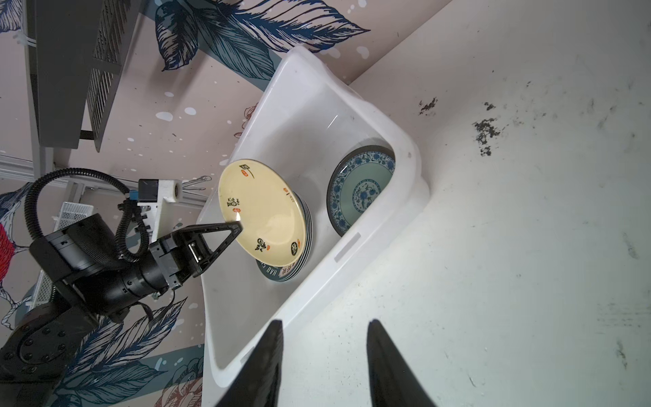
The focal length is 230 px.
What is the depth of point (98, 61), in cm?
23.2
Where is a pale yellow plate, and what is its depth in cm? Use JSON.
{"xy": [258, 201], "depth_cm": 32.8}
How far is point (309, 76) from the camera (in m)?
0.380
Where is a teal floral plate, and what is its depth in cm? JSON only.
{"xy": [362, 174], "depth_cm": 38.7}
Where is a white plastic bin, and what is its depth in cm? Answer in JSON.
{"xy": [313, 120], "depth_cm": 45.8}
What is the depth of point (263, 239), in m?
0.354
